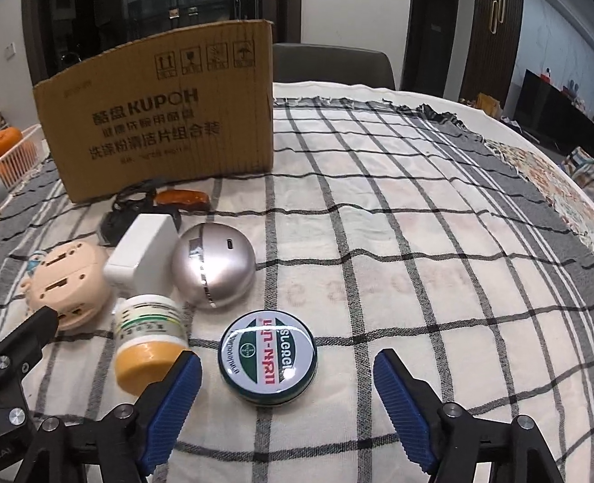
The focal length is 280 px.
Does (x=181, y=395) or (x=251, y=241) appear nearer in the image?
(x=181, y=395)

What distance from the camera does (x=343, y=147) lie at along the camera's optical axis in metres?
0.327

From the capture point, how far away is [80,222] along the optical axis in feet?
0.727

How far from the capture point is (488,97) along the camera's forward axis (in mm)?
1867

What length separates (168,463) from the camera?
0.091 metres

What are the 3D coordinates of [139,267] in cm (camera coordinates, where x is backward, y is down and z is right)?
(-12.9, 1.2, -8.2)

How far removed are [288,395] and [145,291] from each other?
0.094 metres

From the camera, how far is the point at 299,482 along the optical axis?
0.298 feet

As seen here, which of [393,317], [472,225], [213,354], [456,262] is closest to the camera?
[213,354]

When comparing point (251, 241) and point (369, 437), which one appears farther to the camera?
point (251, 241)

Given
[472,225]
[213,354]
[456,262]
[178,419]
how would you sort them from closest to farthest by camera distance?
[178,419], [213,354], [456,262], [472,225]

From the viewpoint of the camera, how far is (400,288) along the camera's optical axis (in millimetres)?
174

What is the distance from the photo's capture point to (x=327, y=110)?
1.471 feet

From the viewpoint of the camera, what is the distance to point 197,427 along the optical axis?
10.7cm

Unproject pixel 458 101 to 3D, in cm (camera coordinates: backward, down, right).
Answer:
(-218.6, -144.0, 158.1)

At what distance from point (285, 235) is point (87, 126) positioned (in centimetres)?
21.1

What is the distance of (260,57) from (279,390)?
0.229 meters

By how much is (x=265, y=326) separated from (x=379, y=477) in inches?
3.78

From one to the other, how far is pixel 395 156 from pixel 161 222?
10.94 inches

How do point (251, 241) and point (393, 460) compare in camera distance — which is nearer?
point (393, 460)

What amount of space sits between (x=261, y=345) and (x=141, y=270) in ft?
0.245

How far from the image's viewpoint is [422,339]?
148 mm

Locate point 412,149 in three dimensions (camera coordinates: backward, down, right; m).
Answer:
(-0.346, -0.130, 0.157)
